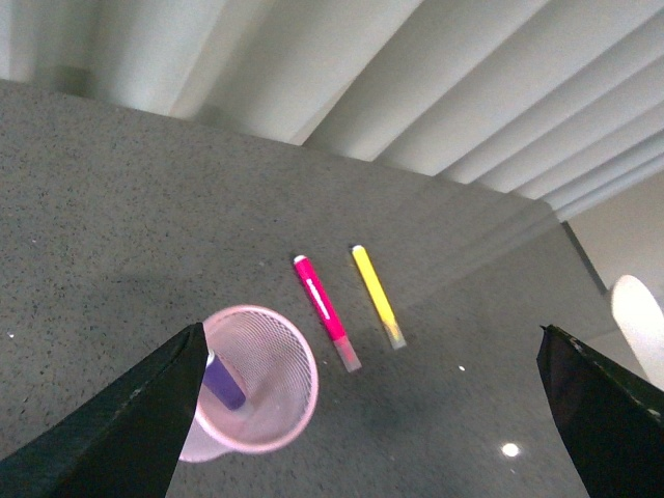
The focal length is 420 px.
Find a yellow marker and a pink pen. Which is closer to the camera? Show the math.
Yellow marker: pixel (360, 256), depth ≈ 51.4 cm
Pink pen: pixel (312, 284), depth ≈ 44.0 cm
Comparison: 44.0 < 51.4
Closer to the camera: pink pen
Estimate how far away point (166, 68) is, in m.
0.390
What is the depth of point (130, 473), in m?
0.070
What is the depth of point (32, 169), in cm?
33.3
